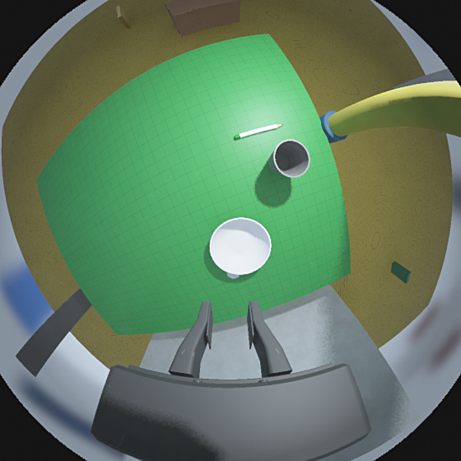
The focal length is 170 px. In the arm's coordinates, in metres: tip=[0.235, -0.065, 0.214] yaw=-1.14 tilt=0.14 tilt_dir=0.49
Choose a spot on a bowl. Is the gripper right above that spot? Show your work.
Bowl: pixel (240, 246)
Going straight down, the gripper lands at: (230, 221)
Offset right in the picture ~ 0.028 m
Offset up in the picture ~ -0.078 m
Picture right, in the arm's axes = (cos(yaw), sin(yaw)) = (cos(-1.14), sin(-1.14)) = (0.418, -0.909)
Picture up, in the arm's axes = (-sin(yaw), cos(yaw)) = (0.909, 0.418)
Move = offset right * picture right + offset up * picture up = 0.028 * (0.418, -0.909) + (-0.078) * (0.909, 0.418) = (-0.059, -0.058) m
Target = tip + move = (0.235, -0.065) + (-0.059, -0.058) = (0.176, -0.123) m
Distance to move = sqrt((-0.059)**2 + (-0.058)**2) = 0.083 m
Lined up (within 0.02 m)? 0.083 >= 0.02, so no
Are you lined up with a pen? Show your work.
Pen: pixel (257, 131)
Going straight down, the gripper lands at: (230, 221)
Offset right in the picture ~ 0.066 m
Offset up in the picture ~ 0.227 m
Picture right, in the arm's axes = (cos(yaw), sin(yaw)) = (cos(-1.14), sin(-1.14)) = (0.418, -0.909)
Picture up, in the arm's axes = (-sin(yaw), cos(yaw)) = (0.909, 0.418)
Move = offset right * picture right + offset up * picture up = 0.066 * (0.418, -0.909) + 0.227 * (0.909, 0.418) = (0.234, 0.035) m
Target = tip + move = (0.235, -0.065) + (0.234, 0.035) = (0.469, -0.030) m
Distance to move = sqrt(0.234**2 + 0.035**2) = 0.237 m
Lined up (within 0.02 m)? 0.237 >= 0.02, so no
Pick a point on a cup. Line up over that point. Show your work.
Cup: pixel (290, 159)
Going straight down, the gripper lands at: (230, 221)
Offset right in the picture ~ 0.149 m
Offset up in the picture ~ 0.159 m
Picture right, in the arm's axes = (cos(yaw), sin(yaw)) = (cos(-1.14), sin(-1.14)) = (0.418, -0.909)
Picture up, in the arm's axes = (-sin(yaw), cos(yaw)) = (0.909, 0.418)
Move = offset right * picture right + offset up * picture up = 0.149 * (0.418, -0.909) + 0.159 * (0.909, 0.418) = (0.207, -0.069) m
Target = tip + move = (0.235, -0.065) + (0.207, -0.069) = (0.442, -0.134) m
Distance to move = sqrt(0.207**2 + (-0.069)**2) = 0.218 m
Lined up to begin with (within 0.02 m)? 0.218 >= 0.02, so no
